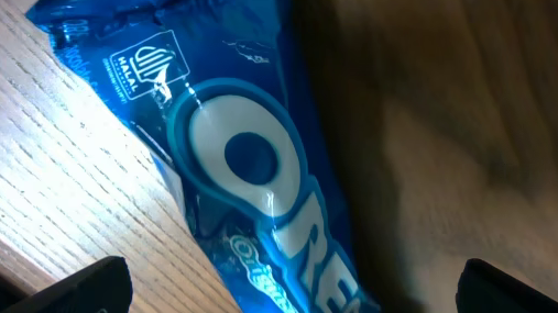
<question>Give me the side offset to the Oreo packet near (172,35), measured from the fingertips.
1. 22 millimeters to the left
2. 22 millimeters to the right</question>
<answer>1. 22 millimeters to the left</answer>
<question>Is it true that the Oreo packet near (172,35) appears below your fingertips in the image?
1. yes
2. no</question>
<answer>2. no</answer>
